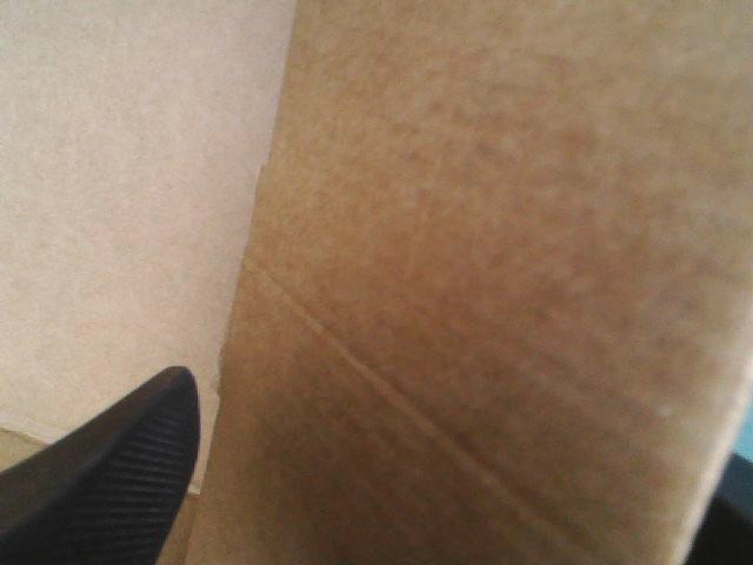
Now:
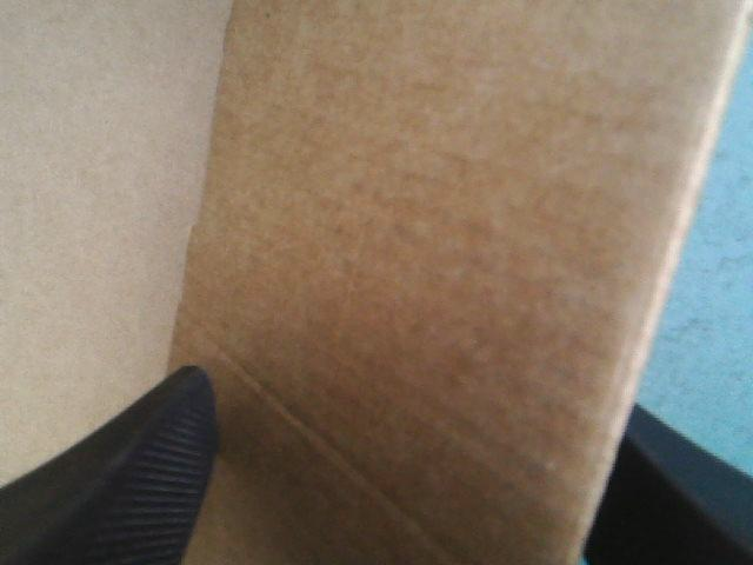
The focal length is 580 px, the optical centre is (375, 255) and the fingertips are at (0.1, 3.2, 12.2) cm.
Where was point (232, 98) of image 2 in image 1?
[308, 26]
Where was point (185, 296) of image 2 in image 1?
[251, 238]
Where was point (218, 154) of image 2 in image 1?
[290, 88]
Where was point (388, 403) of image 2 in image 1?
[463, 343]
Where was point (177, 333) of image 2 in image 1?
[241, 278]
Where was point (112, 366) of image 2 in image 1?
[159, 315]
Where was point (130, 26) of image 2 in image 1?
out of view
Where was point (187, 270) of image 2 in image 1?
[255, 211]
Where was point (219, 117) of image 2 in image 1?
[294, 48]
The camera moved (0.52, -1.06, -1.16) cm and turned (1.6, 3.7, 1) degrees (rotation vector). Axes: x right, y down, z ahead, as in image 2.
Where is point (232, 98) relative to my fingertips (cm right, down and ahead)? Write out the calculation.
Match in image 1: (308, 26)
Lens distortion: small
With the camera's turn undone = (308, 26) rotated by (-1.6, -3.7, -1) degrees = (267, 44)
Disparity in y = 44 - 98 = -54 px
Pixels from centre = 44 - 255 = -211 px
Depth = (focal length * move down - pixels from centre * move ahead) / disparity = (580 * (-1.06) - (-211) * (-1.16)) / (-54) = (-614.8 - 244.76) / (-54) = -859.56 / (-54) = 15.9 cm
Right of the camera = (x - centre x) * depth / focal length = (232 - 375) * 15.9 / 580 = -3.9 cm
Down from the camera = (y - centre y) * depth / focal length = (98 - 255) * 15.9 / 580 = -4.3 cm
Offset = (right, down, depth) - fingertips = (-3.9, -4.3, 15.9) - (0.1, 3.2, 12.2) = (-4.0, -7.5, 3.7) cm
Would closing now pinch that exact spot? no
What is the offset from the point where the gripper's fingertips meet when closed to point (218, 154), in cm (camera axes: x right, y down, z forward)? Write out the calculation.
Match in image 1: (290, 88)
Lens distortion: small
With the camera's turn undone = (290, 88) rotated by (-1.6, -3.7, -1) degrees = (249, 105)
Disparity in y = 105 - 154 = -49 px
Pixels from centre = 105 - 255 = -150 px
Depth = (focal length * move down - pixels from centre * move ahead) / disparity = (580 * (-1.06) - (-150) * (-1.16)) / (-49) = (-614.8 - 174) / (-49) = -788.8 / (-49) = 16.1 cm
Right of the camera = (x - centre x) * depth / focal length = (218 - 375) * 16.1 / 580 = -4.4 cm
Down from the camera = (y - centre y) * depth / focal length = (154 - 255) * 16.1 / 580 = -2.8 cm
Offset = (right, down, depth) - fingertips = (-4.4, -2.8, 16.1) - (0.1, 3.2, 12.2) = (-4.5, -6.0, 3.9) cm
Would closing now pinch that exact spot? no
